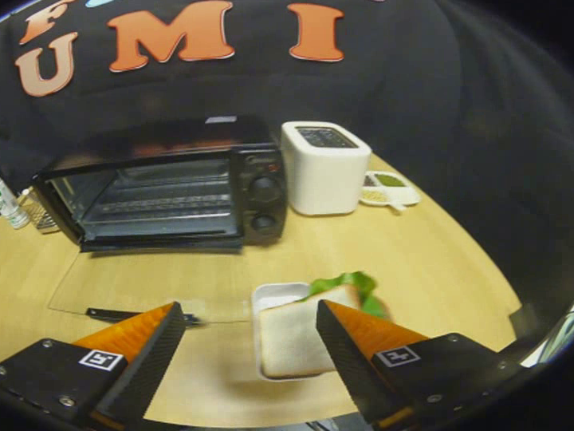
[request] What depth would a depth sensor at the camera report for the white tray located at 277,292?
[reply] about 30.6 centimeters
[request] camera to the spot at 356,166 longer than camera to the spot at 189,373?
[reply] yes
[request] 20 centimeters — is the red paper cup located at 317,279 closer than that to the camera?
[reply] red paper cup not visible
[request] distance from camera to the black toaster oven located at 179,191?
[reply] about 47.8 centimeters
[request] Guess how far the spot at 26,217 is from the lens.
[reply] about 42.8 centimeters
